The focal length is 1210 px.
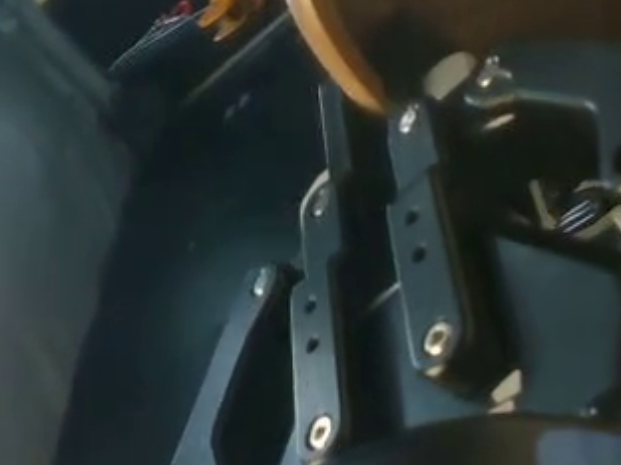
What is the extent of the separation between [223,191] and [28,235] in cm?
63.7

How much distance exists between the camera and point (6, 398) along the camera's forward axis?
319.0 cm

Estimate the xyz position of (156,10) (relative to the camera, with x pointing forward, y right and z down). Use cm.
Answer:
(477.4, -61.0, -87.8)

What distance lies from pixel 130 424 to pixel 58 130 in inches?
64.45

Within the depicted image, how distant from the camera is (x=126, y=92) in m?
4.806

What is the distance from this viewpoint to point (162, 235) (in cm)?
396.7

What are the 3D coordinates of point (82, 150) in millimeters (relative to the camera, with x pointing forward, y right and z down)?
(4466, -848, -308)

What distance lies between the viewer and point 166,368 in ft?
10.483

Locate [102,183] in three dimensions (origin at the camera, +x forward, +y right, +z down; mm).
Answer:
(4428, -767, -180)

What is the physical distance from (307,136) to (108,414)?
3.605 feet

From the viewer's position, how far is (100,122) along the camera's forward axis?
15.493ft

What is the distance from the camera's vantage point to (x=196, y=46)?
478.8 centimetres

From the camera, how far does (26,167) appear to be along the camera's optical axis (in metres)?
4.028

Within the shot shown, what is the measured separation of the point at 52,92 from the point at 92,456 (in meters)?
1.859

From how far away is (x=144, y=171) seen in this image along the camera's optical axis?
4.605 metres

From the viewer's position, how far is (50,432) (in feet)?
10.734
